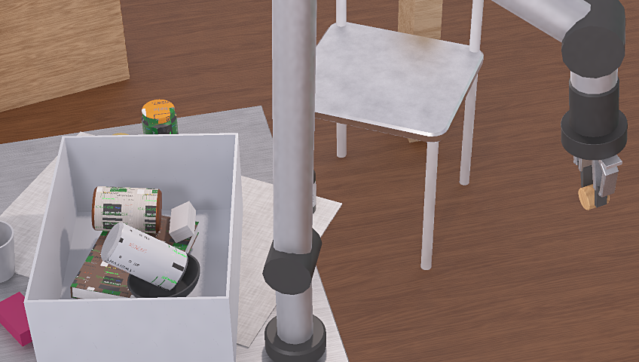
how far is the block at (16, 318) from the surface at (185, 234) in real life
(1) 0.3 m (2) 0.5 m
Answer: 1
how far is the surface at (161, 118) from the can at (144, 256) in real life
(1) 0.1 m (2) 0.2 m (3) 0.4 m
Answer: 3
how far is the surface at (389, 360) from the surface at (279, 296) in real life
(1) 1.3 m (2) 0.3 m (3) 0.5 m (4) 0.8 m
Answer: 1
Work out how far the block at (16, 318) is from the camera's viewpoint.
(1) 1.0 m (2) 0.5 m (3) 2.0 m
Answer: 3
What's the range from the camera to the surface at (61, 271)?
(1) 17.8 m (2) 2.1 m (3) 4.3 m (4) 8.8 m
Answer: 2
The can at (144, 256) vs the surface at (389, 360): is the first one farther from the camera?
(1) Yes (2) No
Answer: 2
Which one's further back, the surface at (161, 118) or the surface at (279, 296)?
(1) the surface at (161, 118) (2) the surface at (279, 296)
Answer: 1
